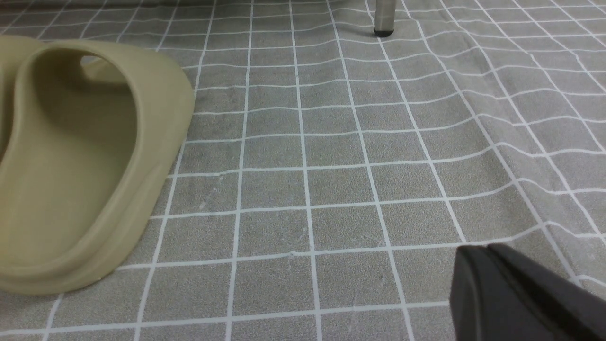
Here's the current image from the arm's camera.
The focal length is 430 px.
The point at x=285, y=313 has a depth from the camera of 245 mm.
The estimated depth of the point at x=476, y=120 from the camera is 365 mm.
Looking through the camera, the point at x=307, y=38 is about 486 mm away.
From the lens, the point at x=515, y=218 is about 288 mm away.
